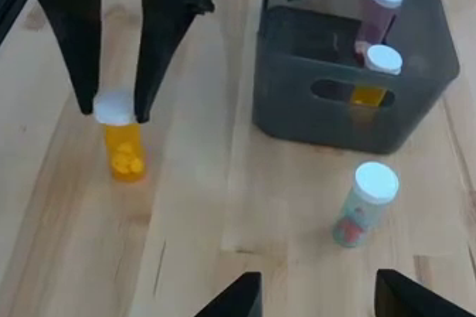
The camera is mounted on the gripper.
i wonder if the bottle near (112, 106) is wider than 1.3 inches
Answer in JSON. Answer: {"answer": false}
